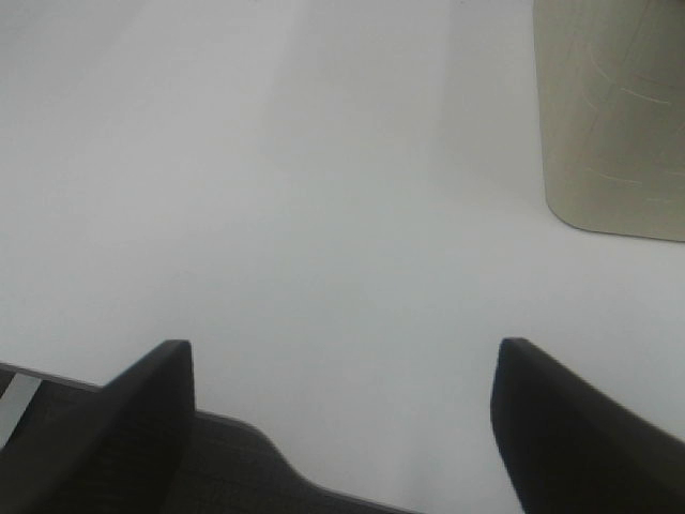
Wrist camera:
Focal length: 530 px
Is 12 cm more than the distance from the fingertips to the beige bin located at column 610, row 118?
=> no
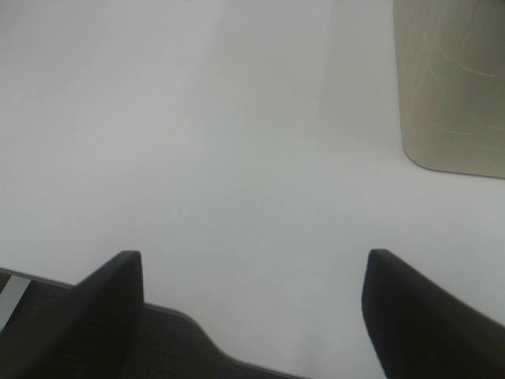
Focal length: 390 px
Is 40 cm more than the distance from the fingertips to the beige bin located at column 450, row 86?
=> yes
